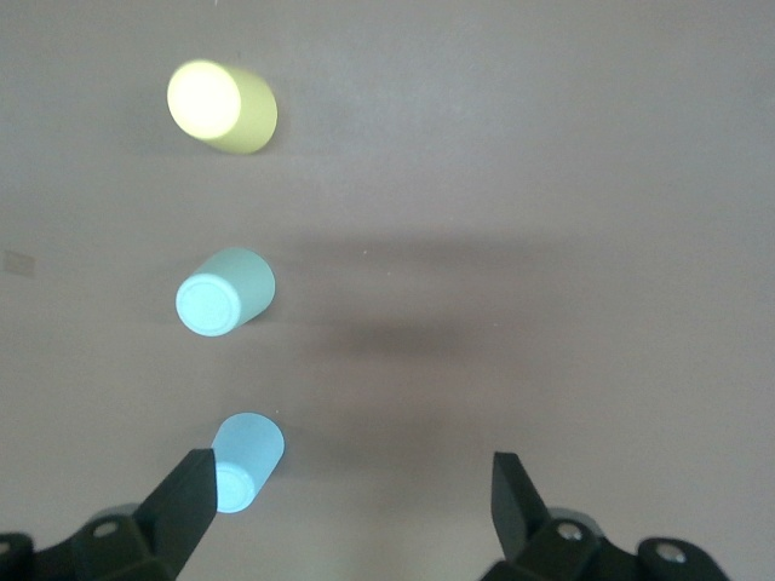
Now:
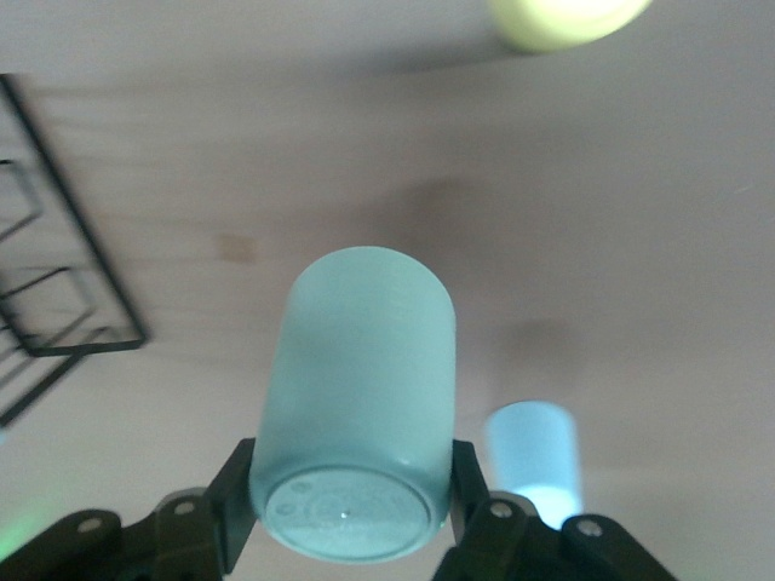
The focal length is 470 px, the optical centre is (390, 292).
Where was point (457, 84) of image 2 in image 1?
[185, 167]
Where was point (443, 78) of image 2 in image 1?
[176, 163]
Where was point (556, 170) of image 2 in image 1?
[250, 229]
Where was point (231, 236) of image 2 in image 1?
[22, 255]
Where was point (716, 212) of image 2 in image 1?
[354, 267]
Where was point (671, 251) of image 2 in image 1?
[332, 292]
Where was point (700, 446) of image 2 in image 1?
[384, 460]
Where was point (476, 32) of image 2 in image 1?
[195, 138]
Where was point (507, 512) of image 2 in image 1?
on the gripper
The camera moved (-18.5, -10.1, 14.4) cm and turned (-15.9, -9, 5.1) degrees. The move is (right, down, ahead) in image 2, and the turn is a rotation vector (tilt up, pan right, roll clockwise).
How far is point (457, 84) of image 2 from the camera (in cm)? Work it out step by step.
Match in image 1: (185, 167)
Lens distortion: small
Corrected for the turn = (185, 167) rotated by (15.9, 9, -5.1) degrees = (234, 42)
Shift in x = 234 − 457 = -223 px
Pixels from centre = 234 − 390 = -156 px
Depth = (focal length × move right − pixels from centre × move ahead) / shift = (470 × (-18.5) − (-156) × 14.4) / (-223) = (-8695 − (-2246.4)) / (-223) = -6448.6 / (-223) = 28.9 cm
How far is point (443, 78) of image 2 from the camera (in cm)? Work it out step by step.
Match in image 1: (176, 163)
Lens distortion: small
Corrected for the turn = (176, 163) rotated by (15.9, 9, -5.1) degrees = (224, 39)
Shift in x = 224 − 443 = -219 px
Pixels from centre = 224 − 390 = -166 px
Depth = (focal length × move right − pixels from centre × move ahead) / shift = (470 × (-18.5) − (-166) × 14.4) / (-219) = (-8695 − (-2390.4)) / (-219) = -6304.6 / (-219) = 28.8 cm
